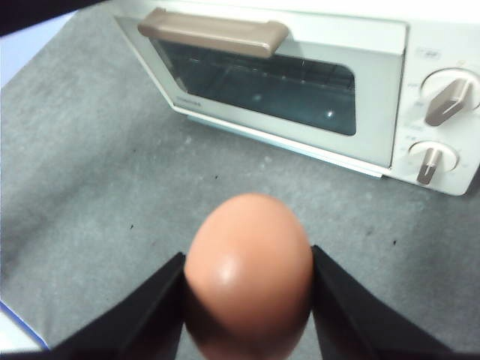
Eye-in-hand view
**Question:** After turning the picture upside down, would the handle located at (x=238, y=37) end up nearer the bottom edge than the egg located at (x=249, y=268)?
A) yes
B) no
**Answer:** A

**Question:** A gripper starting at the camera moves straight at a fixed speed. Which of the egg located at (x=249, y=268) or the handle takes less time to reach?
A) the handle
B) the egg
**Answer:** B

